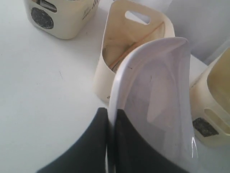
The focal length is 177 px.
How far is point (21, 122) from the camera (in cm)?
39.2
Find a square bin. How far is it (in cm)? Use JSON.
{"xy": [212, 108], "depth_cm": 42.3}
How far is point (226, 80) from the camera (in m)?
0.561
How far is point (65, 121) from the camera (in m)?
0.418
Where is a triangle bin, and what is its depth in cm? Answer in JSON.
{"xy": [133, 28], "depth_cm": 54.1}
